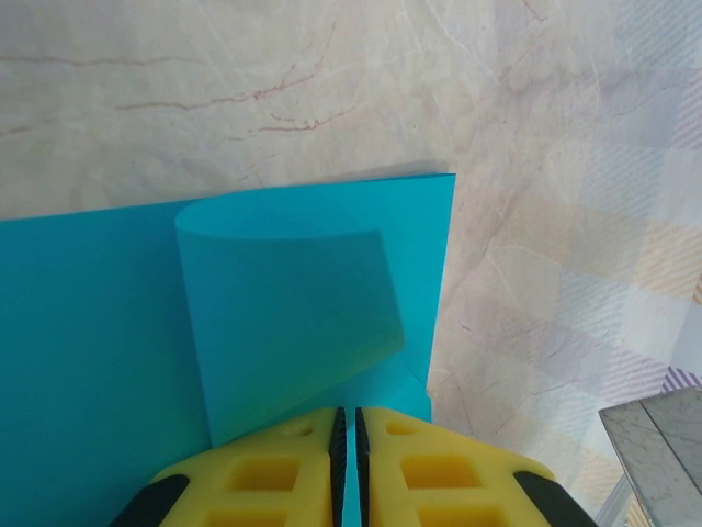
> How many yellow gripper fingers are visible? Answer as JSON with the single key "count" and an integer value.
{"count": 2}
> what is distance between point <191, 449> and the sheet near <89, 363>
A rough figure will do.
24 mm
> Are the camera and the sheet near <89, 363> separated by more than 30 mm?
yes
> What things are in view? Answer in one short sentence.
A folded blue sheet, a yellow and black gripper, a marbled surface with a plaid pattern at the right, and part of a grey angular object are in view.
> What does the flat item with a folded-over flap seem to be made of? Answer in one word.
Paper
